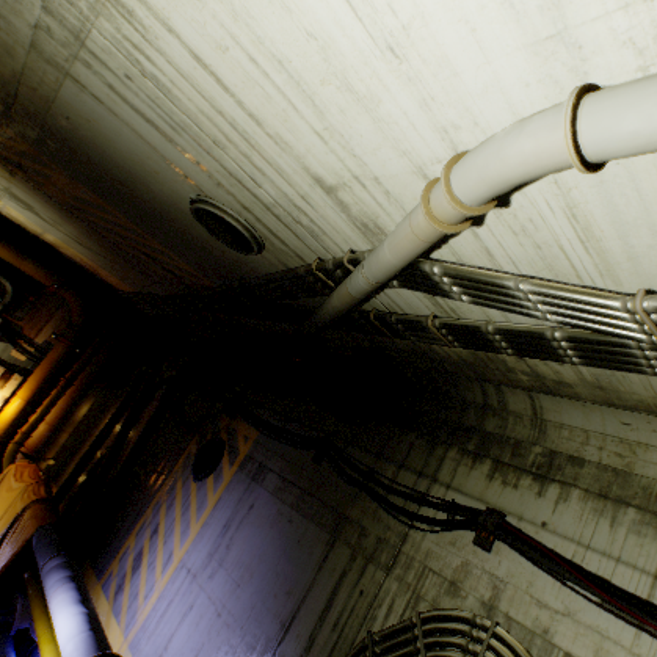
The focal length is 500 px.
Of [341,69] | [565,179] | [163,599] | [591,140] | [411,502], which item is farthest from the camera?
[163,599]

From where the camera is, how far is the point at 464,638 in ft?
14.1

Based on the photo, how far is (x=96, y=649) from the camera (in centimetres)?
637

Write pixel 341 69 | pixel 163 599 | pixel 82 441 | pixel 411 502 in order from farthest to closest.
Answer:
pixel 82 441 > pixel 163 599 > pixel 411 502 > pixel 341 69

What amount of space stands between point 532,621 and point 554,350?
2365 mm

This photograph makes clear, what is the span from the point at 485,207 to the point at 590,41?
87cm

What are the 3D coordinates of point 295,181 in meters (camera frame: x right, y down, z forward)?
(-0.22, -1.08, 3.79)

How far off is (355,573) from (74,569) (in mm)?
5065

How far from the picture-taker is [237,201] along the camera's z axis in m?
4.72

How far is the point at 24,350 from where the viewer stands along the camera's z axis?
45.9 ft

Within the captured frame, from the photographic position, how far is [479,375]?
208 inches

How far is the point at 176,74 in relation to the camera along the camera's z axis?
344 centimetres

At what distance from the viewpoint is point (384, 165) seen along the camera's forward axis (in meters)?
3.01

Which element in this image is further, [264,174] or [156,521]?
[156,521]

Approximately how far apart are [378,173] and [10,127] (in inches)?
215

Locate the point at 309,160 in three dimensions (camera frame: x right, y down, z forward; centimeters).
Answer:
(-11, -112, 344)

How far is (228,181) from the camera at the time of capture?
445 cm

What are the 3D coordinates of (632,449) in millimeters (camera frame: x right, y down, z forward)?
(2724, 1080, 4157)

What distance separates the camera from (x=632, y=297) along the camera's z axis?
2.61m

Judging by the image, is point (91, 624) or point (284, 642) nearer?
point (284, 642)

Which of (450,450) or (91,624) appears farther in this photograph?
(91,624)

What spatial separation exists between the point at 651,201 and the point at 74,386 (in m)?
14.4

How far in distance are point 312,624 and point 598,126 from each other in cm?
578
